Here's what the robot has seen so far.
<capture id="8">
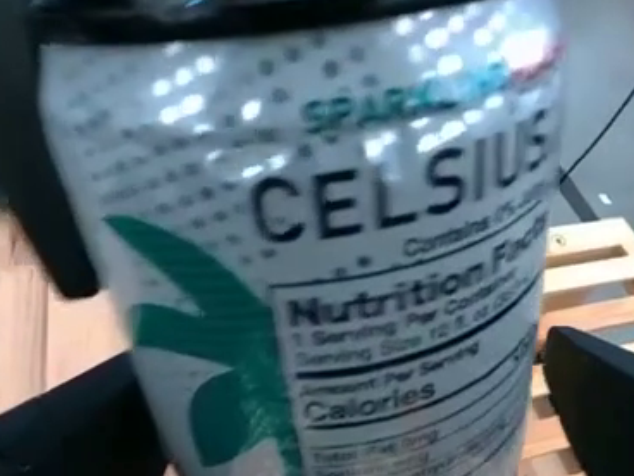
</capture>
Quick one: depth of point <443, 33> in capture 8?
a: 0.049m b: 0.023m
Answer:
a
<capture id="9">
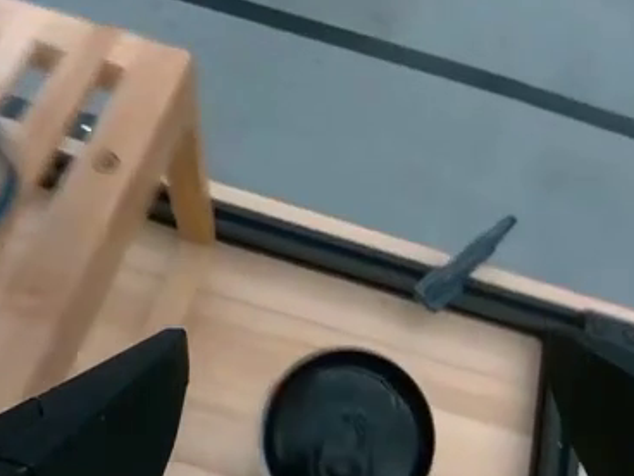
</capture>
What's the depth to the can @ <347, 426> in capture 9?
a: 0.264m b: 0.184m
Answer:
b
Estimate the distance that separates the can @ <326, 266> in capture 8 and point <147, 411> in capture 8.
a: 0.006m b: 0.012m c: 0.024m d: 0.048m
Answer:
d
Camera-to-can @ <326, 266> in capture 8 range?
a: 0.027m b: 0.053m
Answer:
b
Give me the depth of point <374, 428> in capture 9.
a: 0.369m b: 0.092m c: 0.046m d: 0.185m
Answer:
d
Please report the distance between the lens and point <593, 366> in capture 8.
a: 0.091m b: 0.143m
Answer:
a
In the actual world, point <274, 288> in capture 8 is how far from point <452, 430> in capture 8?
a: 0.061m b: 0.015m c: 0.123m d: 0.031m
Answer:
d
